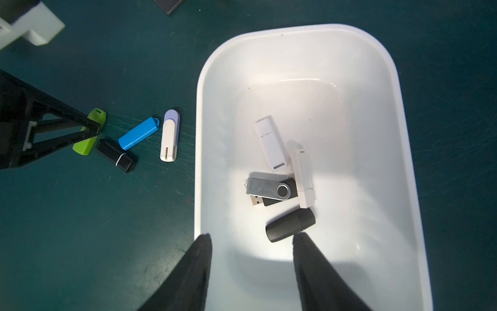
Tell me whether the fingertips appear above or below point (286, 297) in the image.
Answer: The fingertips appear above point (286, 297) in the image.
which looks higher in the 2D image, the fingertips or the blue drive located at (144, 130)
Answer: The blue drive located at (144, 130) is higher in the 2D image.
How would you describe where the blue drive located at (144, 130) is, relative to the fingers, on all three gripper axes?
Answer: Should be 134 millimetres left, 10 millimetres up and 146 millimetres forward.
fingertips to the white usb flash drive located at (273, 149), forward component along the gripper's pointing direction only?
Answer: 122 millimetres from the fingertips.
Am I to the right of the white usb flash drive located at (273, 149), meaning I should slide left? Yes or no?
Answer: No
